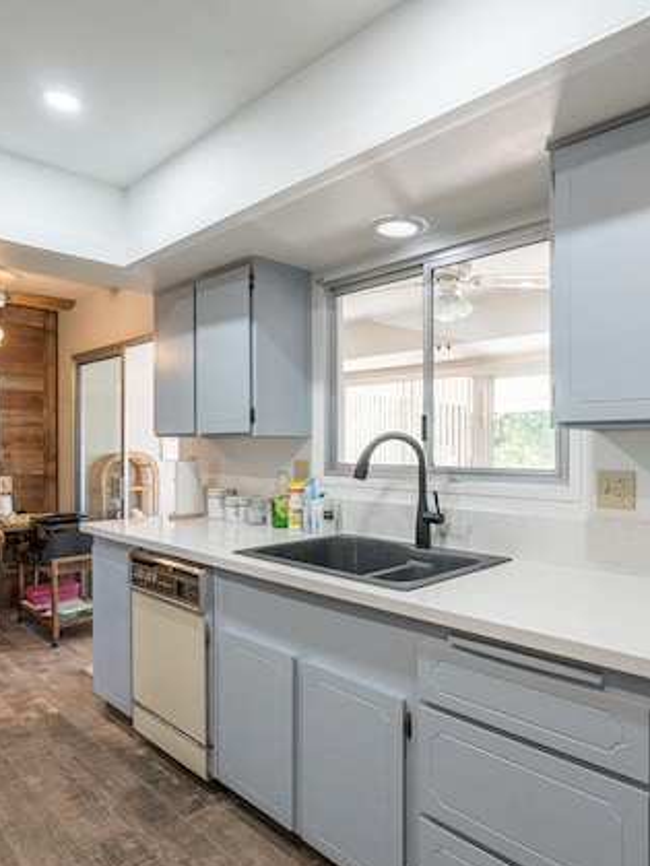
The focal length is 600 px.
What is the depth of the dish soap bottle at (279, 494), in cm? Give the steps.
Opposite edges: (280, 469), (278, 528)
True size ≈ 27.4 cm
Size in pixels = √((280 - 278)² + (528 - 469)²) = 59 px
Distance from the camera = focal length × true size / size in pixels = 600 × 27.4 / 59 = 278.6 cm
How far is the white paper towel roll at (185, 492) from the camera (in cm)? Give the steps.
Opposite edges: (187, 459), (187, 517)
True size ≈ 31.9 cm
Size in pixels = 517 - 459 = 58 px
Distance from the camera = focal length × true size / size in pixels = 600 × 31.9 / 58 = 330.0 cm
